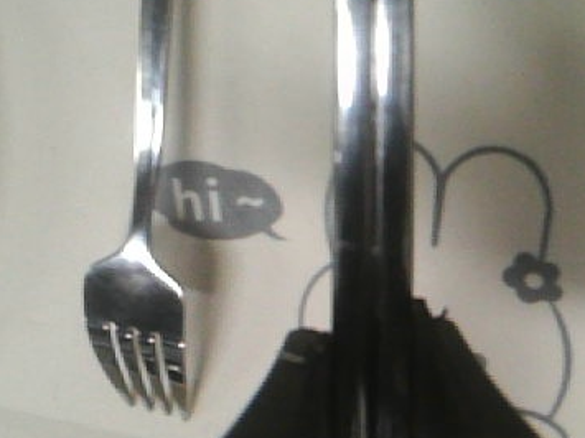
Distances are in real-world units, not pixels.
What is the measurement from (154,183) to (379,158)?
92 mm

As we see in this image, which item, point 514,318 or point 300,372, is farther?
point 514,318

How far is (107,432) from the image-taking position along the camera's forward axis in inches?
8.57

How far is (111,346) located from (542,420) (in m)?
0.099

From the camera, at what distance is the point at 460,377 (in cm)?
9.5

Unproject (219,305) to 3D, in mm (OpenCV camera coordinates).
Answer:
(-17, 20, 195)

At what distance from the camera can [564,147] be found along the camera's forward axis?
0.157m

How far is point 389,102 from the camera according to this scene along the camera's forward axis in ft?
0.343

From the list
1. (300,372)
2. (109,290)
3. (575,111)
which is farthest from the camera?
(109,290)

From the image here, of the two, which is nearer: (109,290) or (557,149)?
(557,149)

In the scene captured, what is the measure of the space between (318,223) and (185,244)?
0.110ft

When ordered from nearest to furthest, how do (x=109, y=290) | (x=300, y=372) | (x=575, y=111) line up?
(x=300, y=372) < (x=575, y=111) < (x=109, y=290)

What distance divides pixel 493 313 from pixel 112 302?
0.276 feet

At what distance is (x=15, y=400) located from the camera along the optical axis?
0.223 meters

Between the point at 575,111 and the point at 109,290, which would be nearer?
the point at 575,111

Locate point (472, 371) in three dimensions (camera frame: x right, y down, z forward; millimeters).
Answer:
(21, 18, 96)

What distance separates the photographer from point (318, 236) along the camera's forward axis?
7.11 inches

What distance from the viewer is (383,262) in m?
0.107

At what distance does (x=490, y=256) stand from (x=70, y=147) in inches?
3.89

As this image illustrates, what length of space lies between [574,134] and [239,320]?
0.288 ft

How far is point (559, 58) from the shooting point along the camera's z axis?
0.152 metres

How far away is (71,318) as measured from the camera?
0.209 m

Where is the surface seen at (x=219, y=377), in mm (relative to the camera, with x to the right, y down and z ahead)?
(-17, 38, 202)
